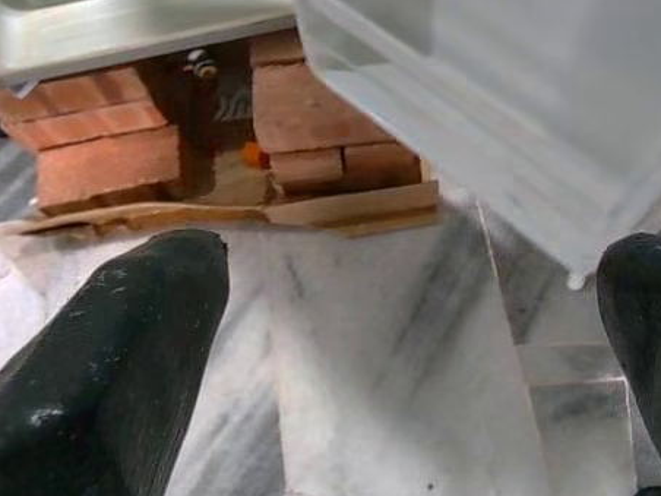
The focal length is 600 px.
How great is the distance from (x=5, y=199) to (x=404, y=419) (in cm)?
67.1

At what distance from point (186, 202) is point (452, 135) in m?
0.462

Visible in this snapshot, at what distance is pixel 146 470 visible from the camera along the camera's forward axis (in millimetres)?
73

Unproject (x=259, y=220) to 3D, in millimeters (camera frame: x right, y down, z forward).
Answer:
(-99, -40, 847)

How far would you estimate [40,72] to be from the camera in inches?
27.68

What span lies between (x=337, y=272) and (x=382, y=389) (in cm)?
16.8

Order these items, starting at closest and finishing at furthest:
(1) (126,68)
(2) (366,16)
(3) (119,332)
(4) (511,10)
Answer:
(3) (119,332), (4) (511,10), (2) (366,16), (1) (126,68)

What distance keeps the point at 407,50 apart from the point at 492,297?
40.4 cm

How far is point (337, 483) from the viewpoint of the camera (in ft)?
2.407

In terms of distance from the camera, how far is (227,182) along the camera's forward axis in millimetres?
872

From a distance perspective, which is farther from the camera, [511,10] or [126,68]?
[126,68]

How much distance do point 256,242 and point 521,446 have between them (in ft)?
1.444

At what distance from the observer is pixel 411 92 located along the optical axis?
1.757 ft

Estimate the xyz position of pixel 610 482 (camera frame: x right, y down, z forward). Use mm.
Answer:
(333, 278, 694)

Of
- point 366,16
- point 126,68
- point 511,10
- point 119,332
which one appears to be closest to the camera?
point 119,332

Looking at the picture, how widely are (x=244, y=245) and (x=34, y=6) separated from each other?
0.383m

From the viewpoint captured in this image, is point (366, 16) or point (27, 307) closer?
point (366, 16)

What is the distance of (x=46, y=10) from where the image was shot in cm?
71.3

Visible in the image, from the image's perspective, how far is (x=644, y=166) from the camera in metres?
0.377

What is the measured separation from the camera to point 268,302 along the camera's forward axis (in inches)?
32.37

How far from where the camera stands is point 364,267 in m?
0.822

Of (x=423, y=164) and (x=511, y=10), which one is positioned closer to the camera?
(x=511, y=10)

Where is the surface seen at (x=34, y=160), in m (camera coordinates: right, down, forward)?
(-0.453, -0.136, 0.948)
